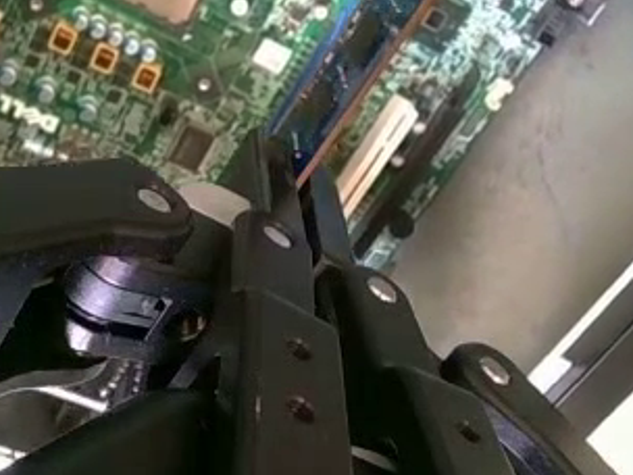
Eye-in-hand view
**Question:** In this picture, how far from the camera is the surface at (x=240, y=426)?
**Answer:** 7.7 centimetres.

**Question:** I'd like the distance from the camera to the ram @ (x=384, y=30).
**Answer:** 14.8 centimetres.

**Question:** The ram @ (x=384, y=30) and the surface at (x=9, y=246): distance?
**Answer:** 8.5 centimetres.

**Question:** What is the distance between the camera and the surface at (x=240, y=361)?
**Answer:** 8.7 centimetres.

